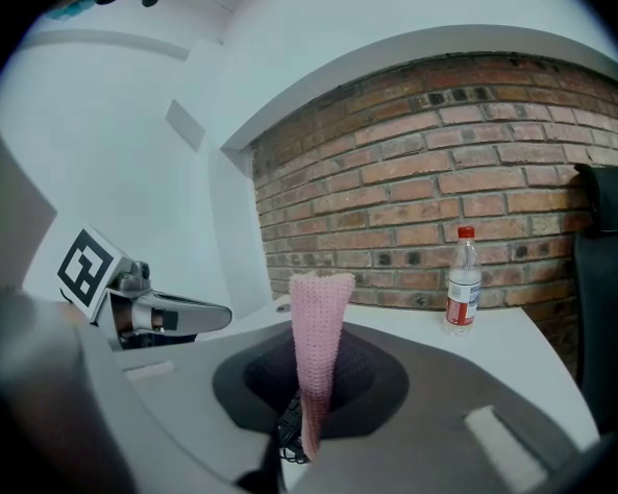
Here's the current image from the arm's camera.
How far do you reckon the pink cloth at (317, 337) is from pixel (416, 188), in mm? Around 414 millimetres
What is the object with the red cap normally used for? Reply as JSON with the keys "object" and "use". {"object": "bottle", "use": "holding liquids"}
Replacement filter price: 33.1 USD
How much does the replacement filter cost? 33.1 USD
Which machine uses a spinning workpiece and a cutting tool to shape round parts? A lathe
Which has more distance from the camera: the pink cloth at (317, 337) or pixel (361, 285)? Pixel (361, 285)
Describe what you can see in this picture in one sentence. A pink knitted-looking cloth is held up in front of a white surface with a red-capped plastic bottle on it, with a brick wall behind and a black-and-white square marker on a device to the left.
